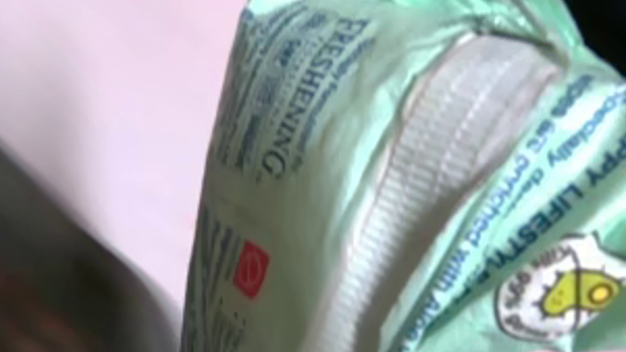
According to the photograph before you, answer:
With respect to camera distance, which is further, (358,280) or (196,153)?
(196,153)

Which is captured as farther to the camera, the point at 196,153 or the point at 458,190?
the point at 196,153

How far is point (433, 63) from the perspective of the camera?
0.079 meters

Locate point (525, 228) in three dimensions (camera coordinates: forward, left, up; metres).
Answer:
(0.078, -0.024, -0.006)

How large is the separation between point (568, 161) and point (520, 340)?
2.3 cm

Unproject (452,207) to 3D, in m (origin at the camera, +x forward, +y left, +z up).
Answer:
(0.074, -0.015, -0.004)

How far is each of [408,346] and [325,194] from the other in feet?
0.063

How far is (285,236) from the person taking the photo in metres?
0.080

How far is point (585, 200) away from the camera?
79 mm

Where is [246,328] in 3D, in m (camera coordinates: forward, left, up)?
(0.083, 0.008, -0.019)

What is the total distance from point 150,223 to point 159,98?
0.352ft

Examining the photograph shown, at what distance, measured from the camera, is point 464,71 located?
0.255 ft

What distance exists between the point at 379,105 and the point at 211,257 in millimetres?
32

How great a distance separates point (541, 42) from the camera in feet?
0.265

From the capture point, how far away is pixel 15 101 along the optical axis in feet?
1.734

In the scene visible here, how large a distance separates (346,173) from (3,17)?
1.641 ft

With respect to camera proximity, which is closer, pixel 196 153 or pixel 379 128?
pixel 379 128

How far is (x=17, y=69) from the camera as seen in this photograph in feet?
1.696

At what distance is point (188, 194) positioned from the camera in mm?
525

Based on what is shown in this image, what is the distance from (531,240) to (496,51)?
22 mm

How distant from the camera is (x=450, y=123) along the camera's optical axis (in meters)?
0.076
